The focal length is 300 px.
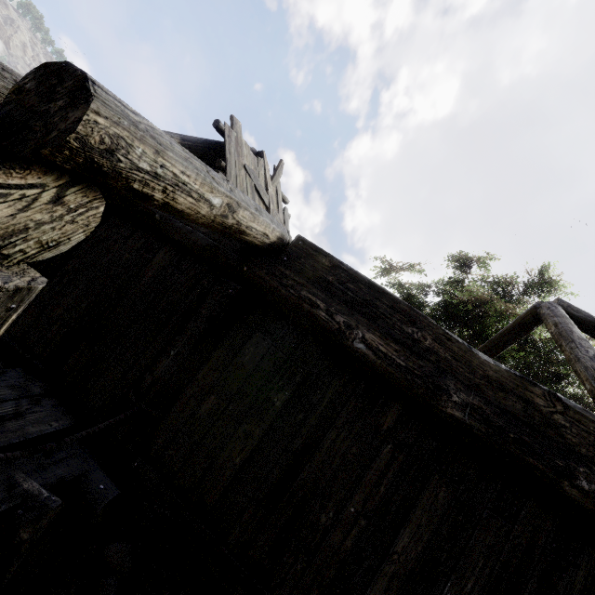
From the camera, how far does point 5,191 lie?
1.24 metres

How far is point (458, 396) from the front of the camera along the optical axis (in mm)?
2717

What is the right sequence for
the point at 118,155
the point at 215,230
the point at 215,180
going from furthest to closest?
the point at 215,230
the point at 215,180
the point at 118,155

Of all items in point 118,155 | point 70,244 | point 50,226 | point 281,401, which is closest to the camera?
point 118,155

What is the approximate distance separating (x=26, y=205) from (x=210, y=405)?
2322mm

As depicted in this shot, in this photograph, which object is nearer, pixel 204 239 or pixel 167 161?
pixel 167 161

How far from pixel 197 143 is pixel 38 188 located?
22.9 feet

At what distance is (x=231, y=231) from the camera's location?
2541mm

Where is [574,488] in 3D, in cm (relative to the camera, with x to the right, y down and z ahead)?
(225, 155, 242)

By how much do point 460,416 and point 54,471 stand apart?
363 centimetres

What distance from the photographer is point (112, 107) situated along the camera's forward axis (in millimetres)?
1247

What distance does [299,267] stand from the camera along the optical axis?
129 inches

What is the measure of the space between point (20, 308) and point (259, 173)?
8307 mm

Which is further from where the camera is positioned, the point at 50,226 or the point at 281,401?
the point at 281,401

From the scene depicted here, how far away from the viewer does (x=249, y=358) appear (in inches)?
123

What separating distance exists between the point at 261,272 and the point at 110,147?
202 cm

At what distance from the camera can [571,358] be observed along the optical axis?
493 centimetres

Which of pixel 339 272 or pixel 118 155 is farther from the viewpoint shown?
pixel 339 272

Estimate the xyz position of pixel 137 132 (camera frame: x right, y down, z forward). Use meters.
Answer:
(-0.73, -0.75, 1.36)

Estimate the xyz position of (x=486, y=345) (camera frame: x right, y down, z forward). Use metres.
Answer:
(5.48, 1.39, 8.62)

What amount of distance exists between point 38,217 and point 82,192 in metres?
0.22

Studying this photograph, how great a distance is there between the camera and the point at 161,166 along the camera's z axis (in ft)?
5.05

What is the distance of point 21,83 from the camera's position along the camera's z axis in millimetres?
1214
